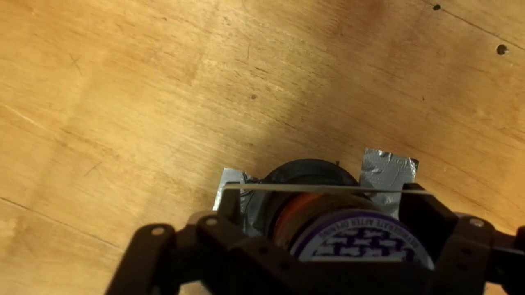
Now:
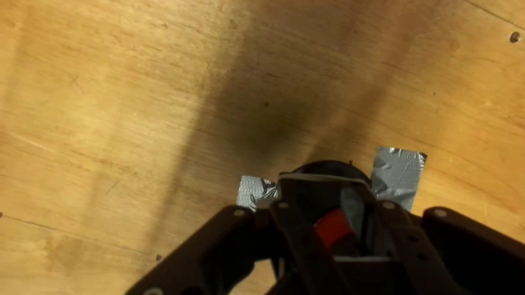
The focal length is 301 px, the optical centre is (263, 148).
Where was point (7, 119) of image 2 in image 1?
[6, 93]
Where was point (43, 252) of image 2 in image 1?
[11, 233]
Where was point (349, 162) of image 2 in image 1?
[336, 163]
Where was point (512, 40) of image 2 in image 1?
[499, 52]
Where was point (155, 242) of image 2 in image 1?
[126, 233]
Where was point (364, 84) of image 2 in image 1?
[351, 84]
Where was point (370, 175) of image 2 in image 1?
[358, 178]
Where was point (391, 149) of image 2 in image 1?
[380, 152]
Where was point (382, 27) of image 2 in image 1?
[368, 32]
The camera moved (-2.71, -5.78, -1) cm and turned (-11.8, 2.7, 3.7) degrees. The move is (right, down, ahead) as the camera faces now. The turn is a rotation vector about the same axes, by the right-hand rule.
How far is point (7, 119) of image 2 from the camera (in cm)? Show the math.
In image 1: (6, 93)
Lens distortion: small
With the camera's turn undone = (6, 93) rotated by (11.8, -2.7, -3.7) degrees = (-41, 41)
Disparity in y = 41 − 119 = -78 px
Pixels from centre = 41 − 148 = -107 px
Depth = (focal length × move down − pixels from centre × move ahead) / disparity = (301 × (-5.78) − (-107) × (-1)) / (-78) = (-1739.78 − 107) / (-78) = -1846.78 / (-78) = 23.7 cm
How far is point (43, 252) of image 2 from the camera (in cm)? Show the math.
In image 1: (11, 233)
Lens distortion: small
With the camera's turn undone = (11, 233) rotated by (11.8, -2.7, -3.7) degrees = (1, 187)
Disparity in y = 187 − 252 = -65 px
Pixels from centre = 187 − 148 = 39 px
Depth = (focal length × move down − pixels from centre × move ahead) / disparity = (301 × (-5.78) − 39 × (-1)) / (-65) = (-1739.78 − (-39)) / (-65) = -1700.78 / (-65) = 26.2 cm
